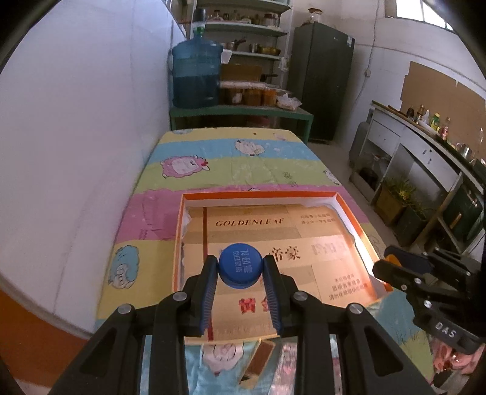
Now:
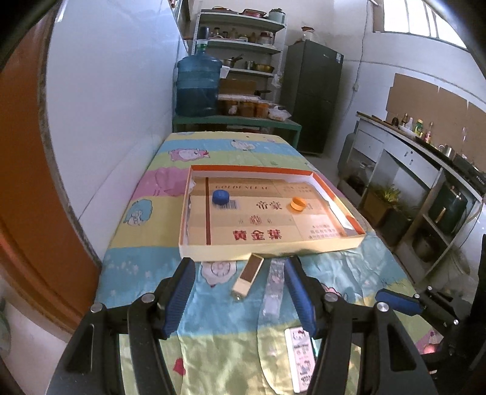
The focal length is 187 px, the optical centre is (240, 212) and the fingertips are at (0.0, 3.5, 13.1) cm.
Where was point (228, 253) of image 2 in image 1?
[232, 339]
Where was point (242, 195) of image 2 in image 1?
[250, 240]
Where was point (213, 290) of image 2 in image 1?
[217, 379]
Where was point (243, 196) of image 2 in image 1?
[251, 240]
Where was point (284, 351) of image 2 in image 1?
out of view
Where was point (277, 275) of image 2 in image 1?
[289, 364]
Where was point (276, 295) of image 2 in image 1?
[286, 386]
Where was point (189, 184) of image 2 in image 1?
[182, 222]
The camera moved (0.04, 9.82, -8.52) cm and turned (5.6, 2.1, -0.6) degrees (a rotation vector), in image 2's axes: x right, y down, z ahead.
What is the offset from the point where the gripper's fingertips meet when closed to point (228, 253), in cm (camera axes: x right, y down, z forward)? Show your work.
Same point in image 1: (232, 339)
Lens distortion: too large to triangulate
Depth by eye: about 23.1 cm
Right of the camera = (x - centre x) * depth / focal length = (228 - 240) * 23.1 / 187 = -1.5 cm
Down from the camera = (y - centre y) * depth / focal length = (253 - 212) * 23.1 / 187 = 5.1 cm
From the fingertips = (right, down, depth) - fingertips = (-1.5, 5.1, 23.1) - (0.0, 3.5, 13.1) = (-1.5, 1.6, 10.0) cm
Between the fingers? no
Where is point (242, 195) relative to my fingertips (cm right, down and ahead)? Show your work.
Same point in image 1: (250, 240)
Lens distortion: small
With the camera's turn undone = (250, 240) rotated by (-5.6, -2.1, 0.6) degrees = (243, 259)
Shift in y = 259 - 195 = 64 px
Pixels from centre = 259 - 212 = 47 px
Depth = (focal length * move down - pixels from centre * move ahead) / shift = (187 * 9.82 - 47 * (-8.52)) / 64 = (1836.34 - (-400.44)) / 64 = 2236.78 / 64 = 34.9 cm
Right of the camera = (x - centre x) * depth / focal length = (242 - 240) * 34.9 / 187 = 0.4 cm
Down from the camera = (y - centre y) * depth / focal length = (195 - 212) * 34.9 / 187 = -3.2 cm
From the fingertips = (right, down, depth) - fingertips = (0.4, -3.2, 34.9) - (0.0, 3.5, 13.1) = (0.4, -6.7, 21.8) cm
Between the fingers? no
